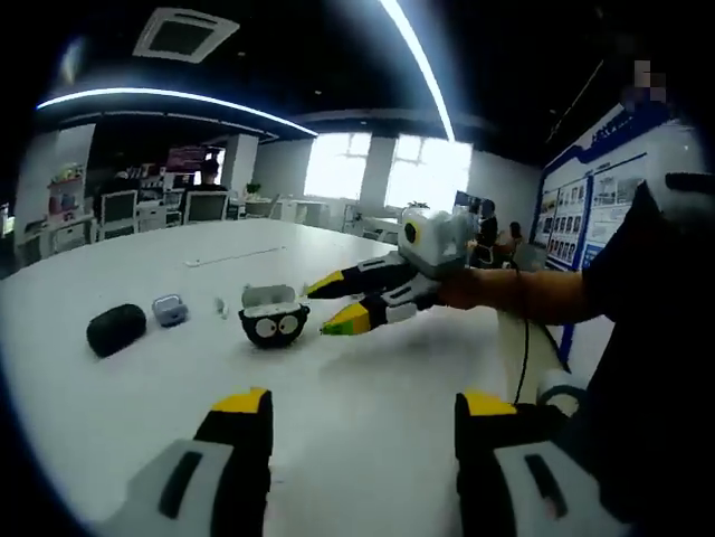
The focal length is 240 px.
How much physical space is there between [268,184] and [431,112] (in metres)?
4.731

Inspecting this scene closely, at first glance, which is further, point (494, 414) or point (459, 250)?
point (459, 250)

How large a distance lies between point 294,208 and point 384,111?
98.75 inches

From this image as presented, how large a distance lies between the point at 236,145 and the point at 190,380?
22.668 feet

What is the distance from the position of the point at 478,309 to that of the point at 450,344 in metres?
0.181

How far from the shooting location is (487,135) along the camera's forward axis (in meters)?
3.477

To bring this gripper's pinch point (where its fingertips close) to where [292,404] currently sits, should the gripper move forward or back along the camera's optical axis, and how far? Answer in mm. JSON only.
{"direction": "forward", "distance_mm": 44}

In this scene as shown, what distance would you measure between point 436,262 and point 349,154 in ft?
18.066

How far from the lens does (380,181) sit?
184.28 inches

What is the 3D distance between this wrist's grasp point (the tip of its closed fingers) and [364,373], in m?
0.106

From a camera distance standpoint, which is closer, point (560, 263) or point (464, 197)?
point (560, 263)

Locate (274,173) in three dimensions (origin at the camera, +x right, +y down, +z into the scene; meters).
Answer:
(-2.473, -3.018, 5.712)

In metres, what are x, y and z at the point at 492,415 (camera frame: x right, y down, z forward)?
(0.053, 0.055, 0.075)

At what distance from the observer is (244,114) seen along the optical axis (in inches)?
146.01

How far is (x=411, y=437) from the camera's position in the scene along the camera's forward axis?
153 millimetres

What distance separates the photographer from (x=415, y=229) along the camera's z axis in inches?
9.64

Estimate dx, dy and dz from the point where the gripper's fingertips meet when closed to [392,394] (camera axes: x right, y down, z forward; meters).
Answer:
(0.029, 0.052, 0.075)

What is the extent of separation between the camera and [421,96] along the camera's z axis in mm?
2774

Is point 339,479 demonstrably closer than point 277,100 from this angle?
Yes

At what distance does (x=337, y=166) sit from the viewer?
503.8 centimetres

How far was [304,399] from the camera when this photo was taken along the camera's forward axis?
176 mm

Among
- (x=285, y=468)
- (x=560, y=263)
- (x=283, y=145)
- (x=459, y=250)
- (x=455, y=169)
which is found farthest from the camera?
(x=283, y=145)

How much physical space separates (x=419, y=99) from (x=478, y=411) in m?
4.174

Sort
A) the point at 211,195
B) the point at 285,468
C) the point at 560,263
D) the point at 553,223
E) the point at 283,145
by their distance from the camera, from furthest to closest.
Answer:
1. the point at 283,145
2. the point at 553,223
3. the point at 560,263
4. the point at 211,195
5. the point at 285,468

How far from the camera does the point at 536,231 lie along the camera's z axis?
3294 millimetres

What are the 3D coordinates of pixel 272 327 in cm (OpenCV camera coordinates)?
(-9.1, 4.4, 21.9)

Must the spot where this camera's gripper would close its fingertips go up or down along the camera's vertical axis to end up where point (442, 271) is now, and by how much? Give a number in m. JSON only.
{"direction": "up", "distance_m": 0.063}
